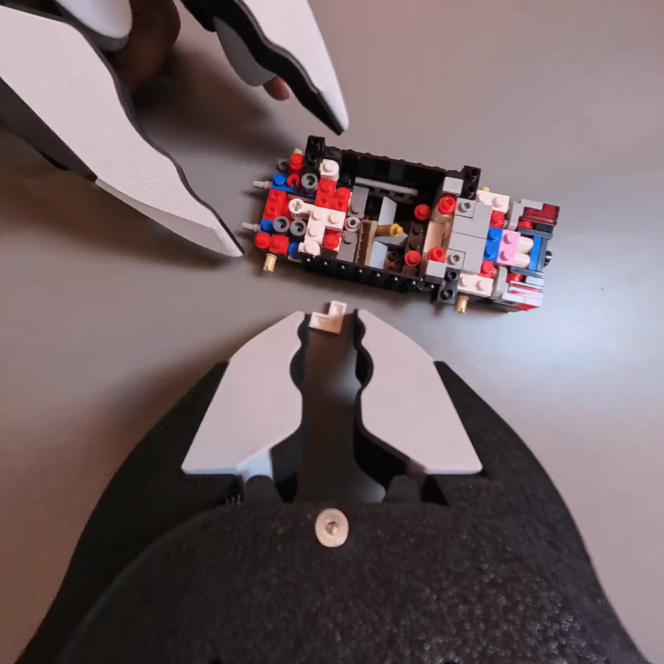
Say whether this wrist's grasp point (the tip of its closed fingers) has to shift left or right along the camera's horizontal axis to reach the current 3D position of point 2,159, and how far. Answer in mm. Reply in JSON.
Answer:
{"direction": "left", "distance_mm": 186}

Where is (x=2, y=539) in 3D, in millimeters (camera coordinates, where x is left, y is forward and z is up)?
(167, 141, -105)

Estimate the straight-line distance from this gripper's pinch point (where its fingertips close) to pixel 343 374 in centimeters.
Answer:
3.1

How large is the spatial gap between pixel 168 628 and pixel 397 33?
25.0 cm

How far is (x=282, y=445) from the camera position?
0.224 feet

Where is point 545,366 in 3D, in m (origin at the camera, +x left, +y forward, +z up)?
(-0.109, 0.143, -0.017)

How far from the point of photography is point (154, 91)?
0.159 meters

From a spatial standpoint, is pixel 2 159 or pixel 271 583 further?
pixel 2 159

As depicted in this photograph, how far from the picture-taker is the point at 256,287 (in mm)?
149

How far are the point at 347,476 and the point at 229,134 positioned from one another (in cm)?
19.6

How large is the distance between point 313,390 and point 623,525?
16.5 cm

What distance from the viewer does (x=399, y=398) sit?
8.1cm

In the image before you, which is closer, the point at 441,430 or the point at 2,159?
the point at 441,430

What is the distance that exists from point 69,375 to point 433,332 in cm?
19.3

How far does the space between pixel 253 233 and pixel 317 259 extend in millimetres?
47

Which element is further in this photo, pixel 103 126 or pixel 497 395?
pixel 497 395

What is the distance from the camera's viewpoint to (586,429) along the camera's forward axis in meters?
0.140

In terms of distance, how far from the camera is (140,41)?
0.411ft

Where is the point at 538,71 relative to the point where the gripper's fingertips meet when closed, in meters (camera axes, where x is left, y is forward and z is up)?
(-0.115, 0.011, 0.137)

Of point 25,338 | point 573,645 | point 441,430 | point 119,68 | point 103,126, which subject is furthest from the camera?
point 25,338

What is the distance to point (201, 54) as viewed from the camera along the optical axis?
16.0 cm

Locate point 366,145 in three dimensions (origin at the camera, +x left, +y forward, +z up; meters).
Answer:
(-0.019, 0.154, 0.104)

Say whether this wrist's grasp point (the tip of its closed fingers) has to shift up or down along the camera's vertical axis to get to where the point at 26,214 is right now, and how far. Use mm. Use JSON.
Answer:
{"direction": "up", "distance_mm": 57}

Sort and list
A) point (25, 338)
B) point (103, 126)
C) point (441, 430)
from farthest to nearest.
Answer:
point (25, 338) > point (103, 126) > point (441, 430)

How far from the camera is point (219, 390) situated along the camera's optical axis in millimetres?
83

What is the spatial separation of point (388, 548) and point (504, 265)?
0.127m

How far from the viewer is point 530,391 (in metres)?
0.142
